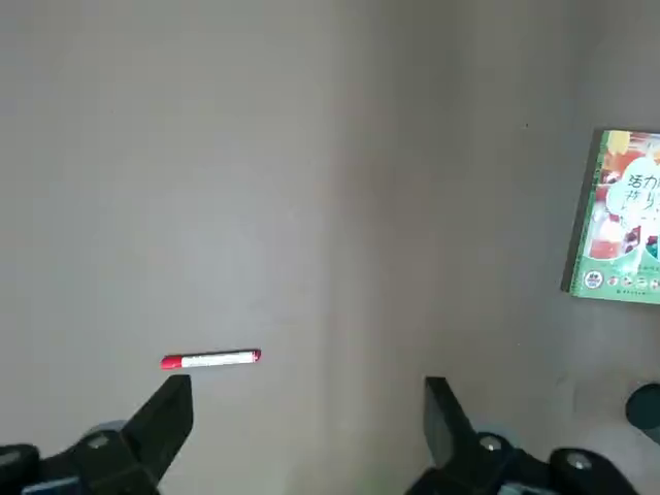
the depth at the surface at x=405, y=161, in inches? 21.7 in
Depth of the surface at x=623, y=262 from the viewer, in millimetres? 581 mm
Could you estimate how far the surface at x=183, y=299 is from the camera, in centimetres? 58.0 cm
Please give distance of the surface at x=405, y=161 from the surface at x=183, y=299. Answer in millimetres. 374 mm
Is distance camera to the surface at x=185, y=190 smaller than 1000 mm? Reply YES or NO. YES
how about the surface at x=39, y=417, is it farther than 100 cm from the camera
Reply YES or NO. NO
